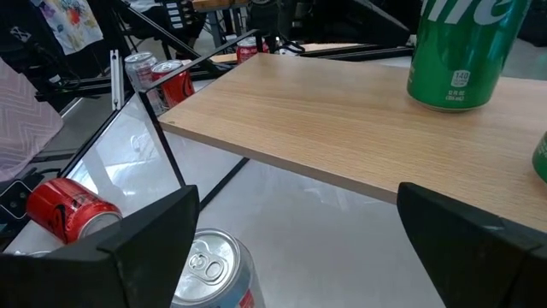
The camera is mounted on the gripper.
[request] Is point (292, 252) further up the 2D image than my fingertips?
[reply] no
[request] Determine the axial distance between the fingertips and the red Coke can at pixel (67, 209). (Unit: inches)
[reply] 6.9in
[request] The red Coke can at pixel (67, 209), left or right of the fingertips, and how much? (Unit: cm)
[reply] left 24.6cm
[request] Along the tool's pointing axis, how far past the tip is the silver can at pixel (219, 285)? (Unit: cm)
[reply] 3.2cm
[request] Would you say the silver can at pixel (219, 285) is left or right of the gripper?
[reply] left
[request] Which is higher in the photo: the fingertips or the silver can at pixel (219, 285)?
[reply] the fingertips
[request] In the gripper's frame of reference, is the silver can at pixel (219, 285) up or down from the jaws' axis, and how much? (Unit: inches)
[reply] down 3.0in
